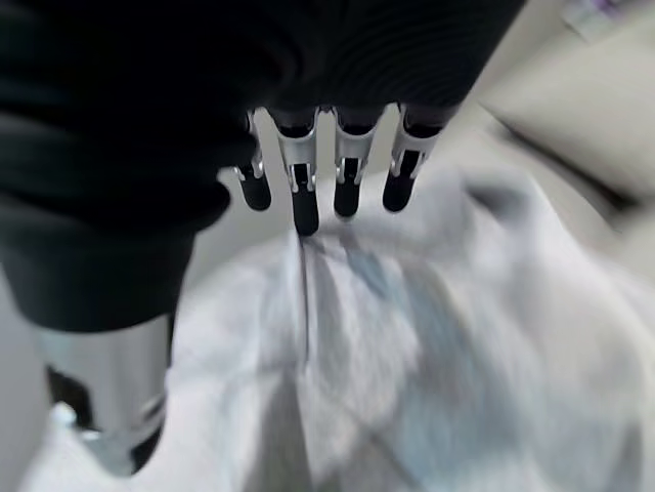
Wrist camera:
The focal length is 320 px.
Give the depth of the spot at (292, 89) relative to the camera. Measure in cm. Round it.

7

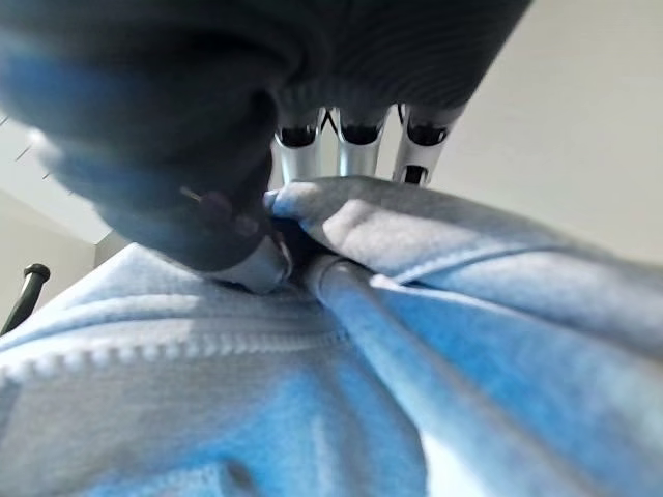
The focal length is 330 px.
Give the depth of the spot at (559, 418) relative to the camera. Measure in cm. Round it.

7

